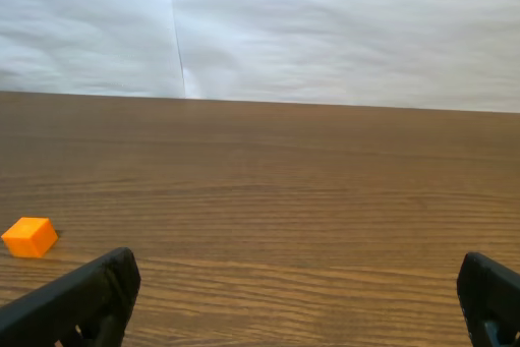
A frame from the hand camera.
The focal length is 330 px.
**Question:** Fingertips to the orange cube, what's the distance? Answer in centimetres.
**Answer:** That's about 31.4 cm.

